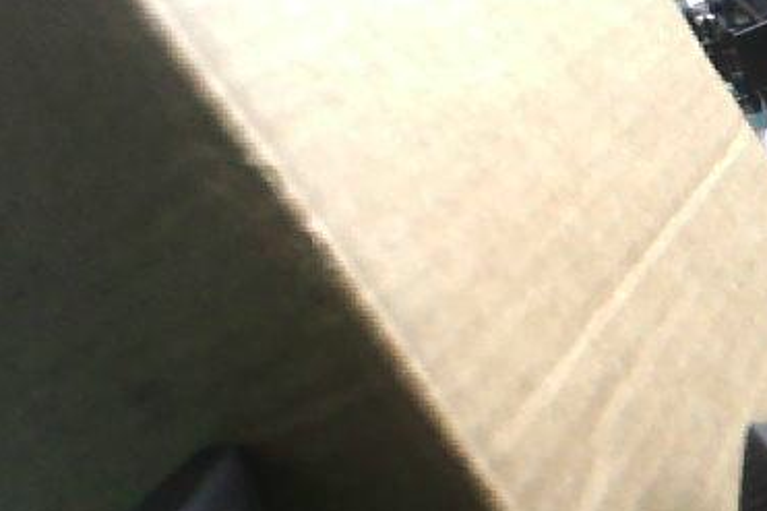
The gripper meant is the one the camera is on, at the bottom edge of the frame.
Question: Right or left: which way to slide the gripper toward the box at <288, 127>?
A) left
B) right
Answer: A

